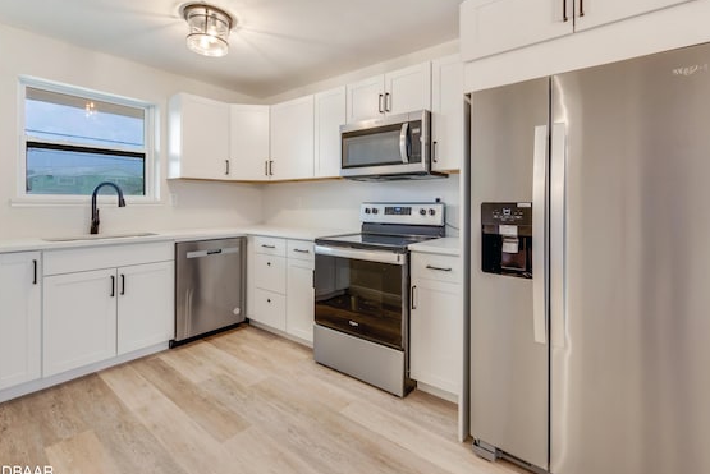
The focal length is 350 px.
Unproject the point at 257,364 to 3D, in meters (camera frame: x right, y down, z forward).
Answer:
(-0.71, 0.93, 2.62)

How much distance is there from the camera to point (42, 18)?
234 cm

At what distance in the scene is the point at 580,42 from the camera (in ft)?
4.46

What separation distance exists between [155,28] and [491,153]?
2.49m

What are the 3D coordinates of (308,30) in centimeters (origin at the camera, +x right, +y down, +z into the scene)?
(-33, -151, 249)

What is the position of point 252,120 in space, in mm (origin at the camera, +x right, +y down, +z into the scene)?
(-1018, -1166, 3462)

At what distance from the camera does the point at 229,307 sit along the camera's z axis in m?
3.21

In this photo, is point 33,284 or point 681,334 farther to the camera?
point 33,284

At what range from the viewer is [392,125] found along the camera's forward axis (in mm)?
2478

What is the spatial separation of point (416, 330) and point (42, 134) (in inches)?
125

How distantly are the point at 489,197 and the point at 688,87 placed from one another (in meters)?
0.74

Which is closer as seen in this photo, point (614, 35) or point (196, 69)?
point (614, 35)

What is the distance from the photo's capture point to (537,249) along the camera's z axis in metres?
1.42

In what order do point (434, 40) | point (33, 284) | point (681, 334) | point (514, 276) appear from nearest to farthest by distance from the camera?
1. point (681, 334)
2. point (514, 276)
3. point (33, 284)
4. point (434, 40)

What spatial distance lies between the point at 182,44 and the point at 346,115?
138cm

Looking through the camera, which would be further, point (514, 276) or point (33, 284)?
point (33, 284)

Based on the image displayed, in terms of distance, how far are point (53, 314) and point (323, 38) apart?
2.63 m

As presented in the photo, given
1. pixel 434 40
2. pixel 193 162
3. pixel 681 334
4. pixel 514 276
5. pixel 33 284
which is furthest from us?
pixel 193 162

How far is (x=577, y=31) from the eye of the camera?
1.36m

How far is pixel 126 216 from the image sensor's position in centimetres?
308

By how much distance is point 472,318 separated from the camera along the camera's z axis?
1673 mm

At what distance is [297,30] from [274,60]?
61 cm

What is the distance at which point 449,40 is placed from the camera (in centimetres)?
261
